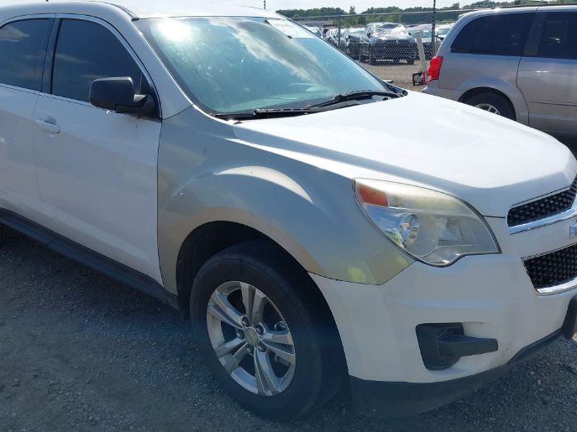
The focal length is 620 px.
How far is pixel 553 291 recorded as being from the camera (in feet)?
8.27

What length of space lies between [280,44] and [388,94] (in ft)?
2.34

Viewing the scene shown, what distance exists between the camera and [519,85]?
7.88 m

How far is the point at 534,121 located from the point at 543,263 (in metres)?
5.98

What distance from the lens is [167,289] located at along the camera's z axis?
3.19 meters

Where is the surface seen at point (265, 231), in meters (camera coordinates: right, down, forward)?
(-0.09, 0.06, 2.53)

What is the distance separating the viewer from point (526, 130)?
10.9 feet

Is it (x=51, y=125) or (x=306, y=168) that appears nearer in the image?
(x=306, y=168)

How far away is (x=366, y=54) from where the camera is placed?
64.8 feet

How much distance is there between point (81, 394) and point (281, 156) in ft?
5.32

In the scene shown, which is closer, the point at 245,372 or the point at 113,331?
the point at 245,372

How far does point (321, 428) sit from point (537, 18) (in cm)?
675

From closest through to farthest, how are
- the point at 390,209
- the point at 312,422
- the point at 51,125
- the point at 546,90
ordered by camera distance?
the point at 390,209 → the point at 312,422 → the point at 51,125 → the point at 546,90

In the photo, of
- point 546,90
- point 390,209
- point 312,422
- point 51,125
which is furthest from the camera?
point 546,90

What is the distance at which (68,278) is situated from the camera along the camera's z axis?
4507 millimetres

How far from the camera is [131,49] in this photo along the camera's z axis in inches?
129

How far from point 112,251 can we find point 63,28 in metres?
1.46

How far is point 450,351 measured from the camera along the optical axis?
2338mm

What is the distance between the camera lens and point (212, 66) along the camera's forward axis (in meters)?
3.26

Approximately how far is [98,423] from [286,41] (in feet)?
7.92

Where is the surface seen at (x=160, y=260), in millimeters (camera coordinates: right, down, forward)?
(-648, 226, 3125)

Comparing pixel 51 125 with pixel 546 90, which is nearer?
pixel 51 125

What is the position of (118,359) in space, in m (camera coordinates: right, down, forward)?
(-0.95, 0.80, 3.43)
